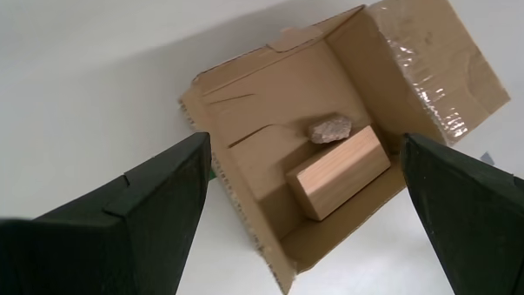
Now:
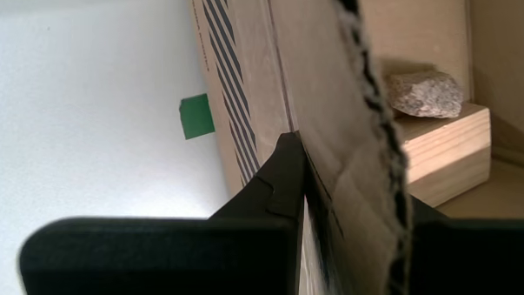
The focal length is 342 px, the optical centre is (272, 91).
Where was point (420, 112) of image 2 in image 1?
[323, 140]
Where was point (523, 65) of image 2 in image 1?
[378, 95]
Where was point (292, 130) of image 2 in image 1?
moved
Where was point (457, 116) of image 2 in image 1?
[348, 135]
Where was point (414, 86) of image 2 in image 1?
[315, 128]
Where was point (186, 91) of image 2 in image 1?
hidden
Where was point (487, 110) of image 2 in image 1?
[368, 126]
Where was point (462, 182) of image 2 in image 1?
[371, 171]
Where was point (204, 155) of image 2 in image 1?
[217, 199]
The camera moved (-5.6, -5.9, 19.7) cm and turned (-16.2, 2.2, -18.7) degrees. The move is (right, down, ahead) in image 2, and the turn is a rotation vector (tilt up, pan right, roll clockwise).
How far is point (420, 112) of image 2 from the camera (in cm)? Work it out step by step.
Match in image 1: (323, 140)
Lens distortion: small
With the camera's turn undone = (323, 140) rotated by (16.2, -2.2, 18.7) degrees = (307, 56)
Disparity in x = 307 − 420 = -113 px
Pixels from centre = 307 − 272 = 35 px
Depth = (focal length × move right − pixels from centre × move ahead) / disparity = (342 × (-5.6) − 35 × 19.7) / (-113) = (-1915.2 − 689.5) / (-113) = -2604.7 / (-113) = 23.1 cm
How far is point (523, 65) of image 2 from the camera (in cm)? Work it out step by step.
Match in image 1: (378, 95)
Lens distortion: small
With the camera's turn undone = (378, 95) rotated by (16.2, -2.2, 18.7) degrees = (375, 31)
Disparity in x = 375 − 523 = -148 px
Pixels from centre = 375 − 272 = 103 px
Depth = (focal length × move right − pixels from centre × move ahead) / disparity = (342 × (-5.6) − 103 × 19.7) / (-148) = (-1915.2 − 2029.1) / (-148) = -3944.3 / (-148) = 26.7 cm
